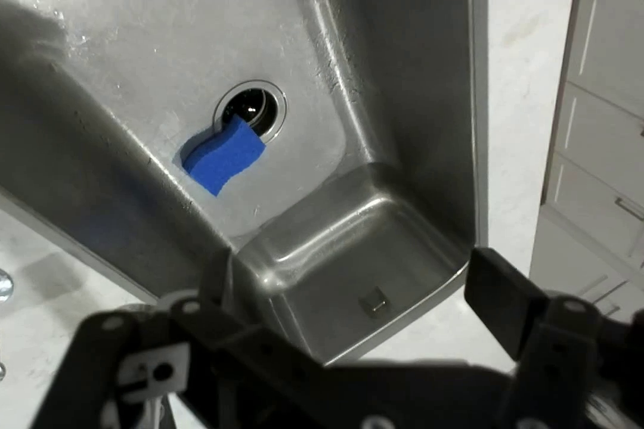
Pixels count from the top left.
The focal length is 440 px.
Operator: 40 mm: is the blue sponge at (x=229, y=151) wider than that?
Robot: Yes
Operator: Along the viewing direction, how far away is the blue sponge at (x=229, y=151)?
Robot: 64.3 cm
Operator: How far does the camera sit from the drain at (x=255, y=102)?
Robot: 64.3 cm
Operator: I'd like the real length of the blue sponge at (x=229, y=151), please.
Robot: 11.2 cm
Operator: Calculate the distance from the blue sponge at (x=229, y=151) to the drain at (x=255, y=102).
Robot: 8.2 cm
